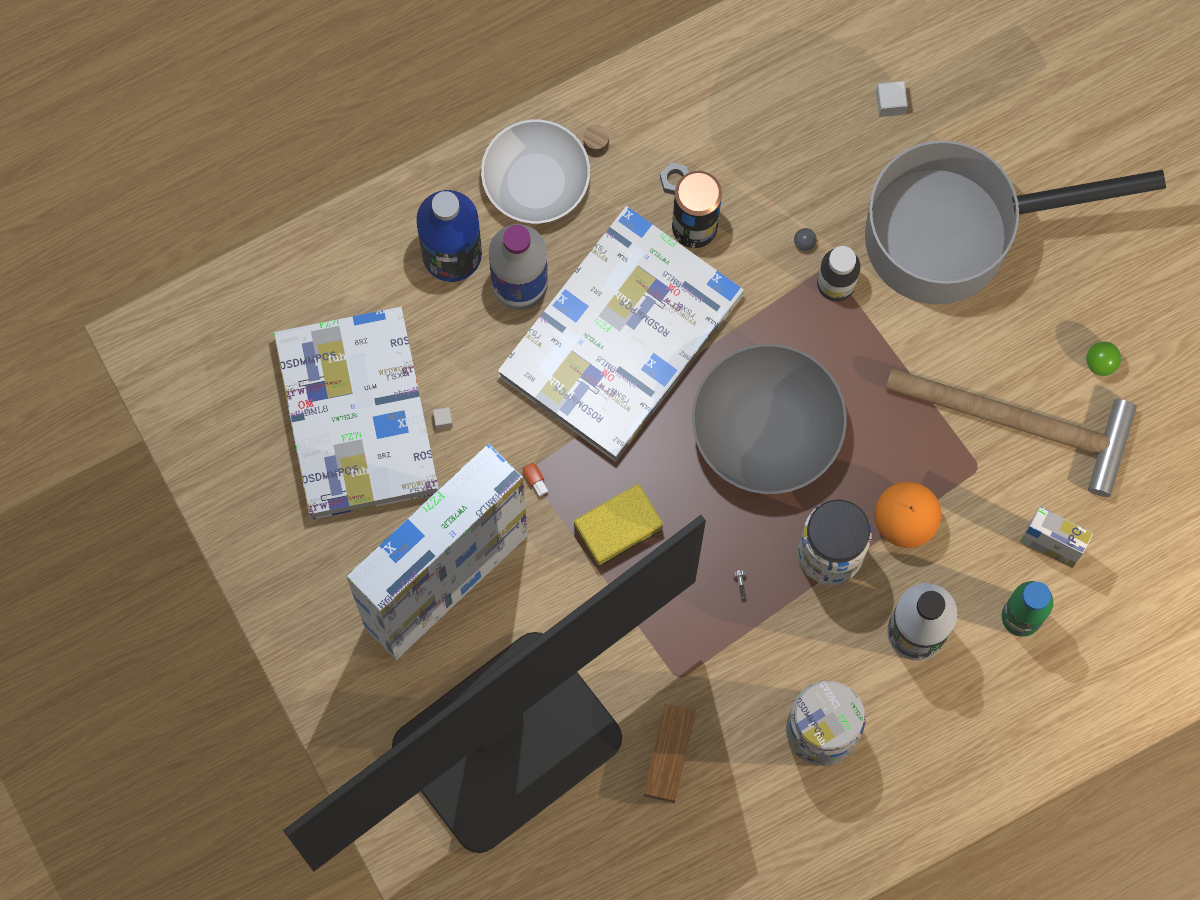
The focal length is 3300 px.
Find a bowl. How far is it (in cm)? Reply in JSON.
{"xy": [535, 171], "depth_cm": 384.9}
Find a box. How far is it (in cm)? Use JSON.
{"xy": [1056, 537], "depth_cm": 367.1}
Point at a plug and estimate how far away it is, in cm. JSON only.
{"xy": [535, 478], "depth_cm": 375.5}
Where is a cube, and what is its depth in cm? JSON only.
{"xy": [891, 98], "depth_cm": 384.3}
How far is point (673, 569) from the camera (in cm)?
340.8
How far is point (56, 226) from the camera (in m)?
4.70
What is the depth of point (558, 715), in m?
3.70
